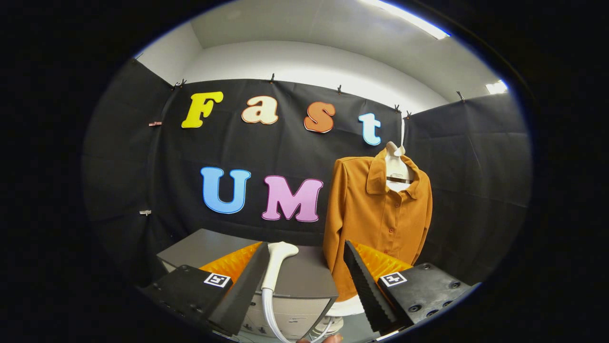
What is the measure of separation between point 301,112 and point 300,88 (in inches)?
7.58

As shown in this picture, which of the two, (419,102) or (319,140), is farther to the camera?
(419,102)

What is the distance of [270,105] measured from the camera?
76.6cm

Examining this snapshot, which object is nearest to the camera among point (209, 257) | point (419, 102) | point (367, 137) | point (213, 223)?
point (209, 257)

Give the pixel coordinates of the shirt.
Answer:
(380, 214)

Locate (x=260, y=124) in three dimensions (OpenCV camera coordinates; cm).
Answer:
(-25.2, -32.6, 75.7)

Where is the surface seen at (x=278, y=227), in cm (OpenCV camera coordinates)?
(-16.0, 30.5, 78.6)

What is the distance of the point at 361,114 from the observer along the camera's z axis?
0.911 m

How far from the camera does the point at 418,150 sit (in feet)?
3.260

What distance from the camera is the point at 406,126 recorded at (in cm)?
101.5

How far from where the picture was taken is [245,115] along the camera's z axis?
0.735m

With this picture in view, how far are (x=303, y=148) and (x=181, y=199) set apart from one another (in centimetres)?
76.8

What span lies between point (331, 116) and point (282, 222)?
2.443 ft

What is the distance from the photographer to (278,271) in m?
0.311

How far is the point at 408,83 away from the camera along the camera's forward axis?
1086mm

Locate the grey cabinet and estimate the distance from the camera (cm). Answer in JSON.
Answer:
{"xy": [304, 281], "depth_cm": 29.1}

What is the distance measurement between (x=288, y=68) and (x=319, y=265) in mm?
1210

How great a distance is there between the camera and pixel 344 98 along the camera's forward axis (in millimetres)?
878

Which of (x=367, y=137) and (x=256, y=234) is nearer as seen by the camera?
(x=256, y=234)
